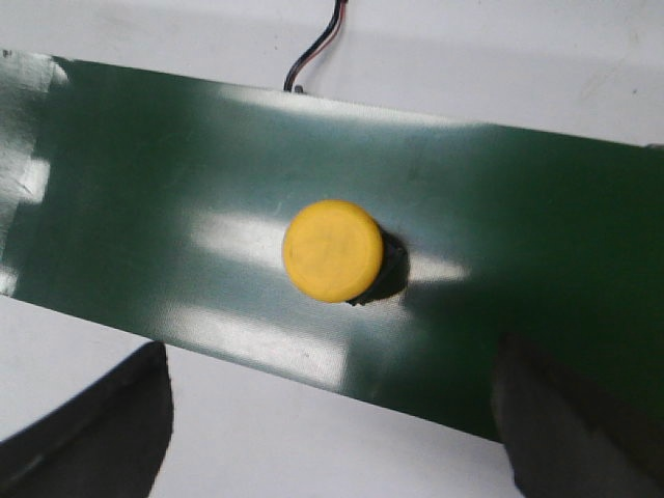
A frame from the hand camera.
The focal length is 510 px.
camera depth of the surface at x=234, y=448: 33.4 cm.
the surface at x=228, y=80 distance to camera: 36.2 cm.
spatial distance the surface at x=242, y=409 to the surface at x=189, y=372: 4.5 cm.
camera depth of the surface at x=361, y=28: 34.8 cm.
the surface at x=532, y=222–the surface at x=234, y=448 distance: 23.2 cm.
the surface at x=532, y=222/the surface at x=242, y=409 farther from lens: The surface at x=242, y=409.
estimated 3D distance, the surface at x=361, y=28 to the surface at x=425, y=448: 27.3 cm.
